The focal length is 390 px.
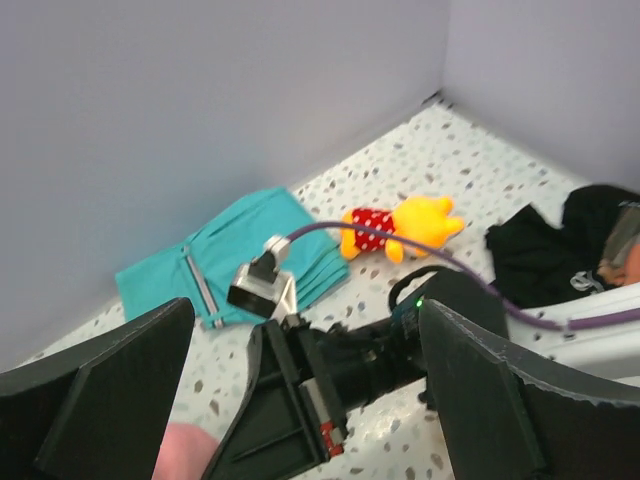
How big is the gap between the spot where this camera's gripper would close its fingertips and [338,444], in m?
0.144

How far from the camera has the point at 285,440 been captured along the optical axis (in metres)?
0.256

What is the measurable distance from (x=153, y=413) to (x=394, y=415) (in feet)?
1.624

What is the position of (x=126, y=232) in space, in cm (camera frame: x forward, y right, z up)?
(67.8, -35.0, 1.9)

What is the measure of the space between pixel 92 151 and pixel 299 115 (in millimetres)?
362

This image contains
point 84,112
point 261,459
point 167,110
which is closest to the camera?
point 261,459

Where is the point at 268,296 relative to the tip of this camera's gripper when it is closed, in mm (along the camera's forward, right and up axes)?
(160, -38, -18)

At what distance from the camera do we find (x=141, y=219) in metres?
0.680

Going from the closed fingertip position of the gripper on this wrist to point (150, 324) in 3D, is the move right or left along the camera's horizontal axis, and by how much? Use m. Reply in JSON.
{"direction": "left", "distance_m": 0.042}

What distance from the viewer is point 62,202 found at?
0.582 m

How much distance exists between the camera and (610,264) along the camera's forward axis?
1.878ft

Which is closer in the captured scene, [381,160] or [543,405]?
[543,405]

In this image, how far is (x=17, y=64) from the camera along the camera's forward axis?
453mm

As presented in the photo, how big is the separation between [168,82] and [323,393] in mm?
508

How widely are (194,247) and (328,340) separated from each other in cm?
47.1

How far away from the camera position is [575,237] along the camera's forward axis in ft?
2.046

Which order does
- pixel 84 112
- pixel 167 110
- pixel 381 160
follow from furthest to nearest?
pixel 381 160 → pixel 167 110 → pixel 84 112

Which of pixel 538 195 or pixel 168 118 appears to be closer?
pixel 168 118

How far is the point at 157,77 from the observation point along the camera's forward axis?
0.553 m

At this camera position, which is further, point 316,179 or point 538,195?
point 316,179

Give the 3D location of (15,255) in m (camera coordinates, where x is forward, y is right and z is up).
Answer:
(0.589, -0.476, -0.019)

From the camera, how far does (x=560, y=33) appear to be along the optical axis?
66.4 centimetres

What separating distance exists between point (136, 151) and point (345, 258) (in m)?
0.376

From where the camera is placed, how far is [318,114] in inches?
30.53

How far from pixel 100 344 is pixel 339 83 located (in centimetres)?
75.0

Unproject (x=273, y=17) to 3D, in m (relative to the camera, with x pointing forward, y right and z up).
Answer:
(0.599, -0.082, 0.350)

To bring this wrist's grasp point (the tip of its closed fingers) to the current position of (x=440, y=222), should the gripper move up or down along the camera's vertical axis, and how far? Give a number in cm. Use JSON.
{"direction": "up", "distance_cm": 5.8}
